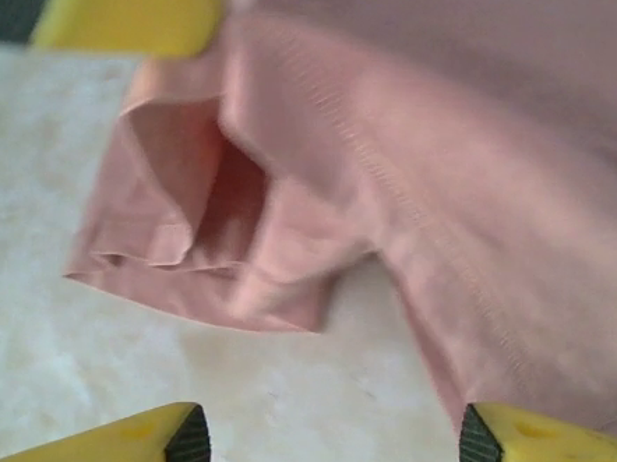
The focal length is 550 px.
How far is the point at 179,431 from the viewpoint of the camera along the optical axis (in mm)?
81

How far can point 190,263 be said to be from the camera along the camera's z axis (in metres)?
0.28

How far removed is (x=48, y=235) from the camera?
32.2cm

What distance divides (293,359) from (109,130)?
0.19m

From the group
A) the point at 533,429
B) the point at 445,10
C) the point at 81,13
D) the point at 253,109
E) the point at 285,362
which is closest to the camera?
the point at 533,429

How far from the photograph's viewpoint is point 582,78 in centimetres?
23.7

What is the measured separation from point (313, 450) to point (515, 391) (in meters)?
0.08

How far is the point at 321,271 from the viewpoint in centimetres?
21.1

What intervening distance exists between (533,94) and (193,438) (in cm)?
21.9

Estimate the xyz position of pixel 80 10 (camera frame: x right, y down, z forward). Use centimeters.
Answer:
(-4.4, -4.3, 10.7)

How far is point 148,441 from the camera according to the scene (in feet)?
0.26

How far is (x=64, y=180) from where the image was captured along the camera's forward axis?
0.33 meters

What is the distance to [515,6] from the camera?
26.3 cm

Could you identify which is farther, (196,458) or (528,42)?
(528,42)

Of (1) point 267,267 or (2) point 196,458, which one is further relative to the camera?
(1) point 267,267

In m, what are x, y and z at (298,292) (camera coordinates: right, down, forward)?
(-0.004, 0.025, 0.230)

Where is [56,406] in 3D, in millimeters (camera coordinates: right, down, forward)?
(-125, 87, 278)

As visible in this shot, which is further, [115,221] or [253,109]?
[115,221]

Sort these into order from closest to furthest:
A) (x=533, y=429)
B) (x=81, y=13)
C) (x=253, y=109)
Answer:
(x=533, y=429) → (x=81, y=13) → (x=253, y=109)

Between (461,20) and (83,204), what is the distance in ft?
0.76

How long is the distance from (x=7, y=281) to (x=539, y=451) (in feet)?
1.06

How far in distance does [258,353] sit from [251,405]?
2.2 centimetres

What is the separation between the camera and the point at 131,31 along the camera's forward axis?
11.6 centimetres
